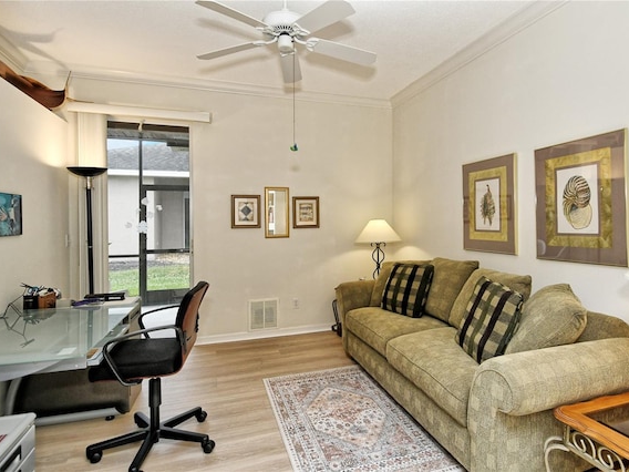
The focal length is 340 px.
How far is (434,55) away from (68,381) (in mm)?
4017

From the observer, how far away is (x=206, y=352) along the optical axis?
3.68 m

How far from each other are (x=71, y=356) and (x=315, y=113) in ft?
11.7

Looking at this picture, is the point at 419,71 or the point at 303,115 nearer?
the point at 419,71

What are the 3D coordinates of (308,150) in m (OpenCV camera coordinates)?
(-0.07, -1.07, 4.29)

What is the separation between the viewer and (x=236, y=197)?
404cm

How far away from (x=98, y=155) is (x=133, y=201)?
558 millimetres

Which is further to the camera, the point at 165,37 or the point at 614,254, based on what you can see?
the point at 165,37

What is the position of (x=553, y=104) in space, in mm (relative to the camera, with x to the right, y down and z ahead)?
(1663, -914, 2346)

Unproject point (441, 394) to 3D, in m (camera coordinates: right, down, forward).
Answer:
(0.70, 0.88, 1.88)

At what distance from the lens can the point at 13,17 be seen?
8.71 ft

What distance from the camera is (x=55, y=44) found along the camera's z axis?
310 cm

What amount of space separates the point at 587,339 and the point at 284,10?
2.62 meters

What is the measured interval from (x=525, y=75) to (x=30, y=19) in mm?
3802

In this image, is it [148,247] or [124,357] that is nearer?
[124,357]

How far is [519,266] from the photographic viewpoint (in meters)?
2.66

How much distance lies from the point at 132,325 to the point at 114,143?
2.21 m

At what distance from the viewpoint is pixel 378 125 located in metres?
4.54

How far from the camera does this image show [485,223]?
2993mm

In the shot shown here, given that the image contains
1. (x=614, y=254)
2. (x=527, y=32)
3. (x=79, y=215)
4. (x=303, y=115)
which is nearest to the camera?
(x=614, y=254)

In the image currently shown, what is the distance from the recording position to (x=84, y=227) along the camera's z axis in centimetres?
359

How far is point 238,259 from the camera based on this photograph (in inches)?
160

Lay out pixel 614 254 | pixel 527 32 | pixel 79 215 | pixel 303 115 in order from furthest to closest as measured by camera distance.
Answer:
pixel 303 115 > pixel 79 215 > pixel 527 32 > pixel 614 254
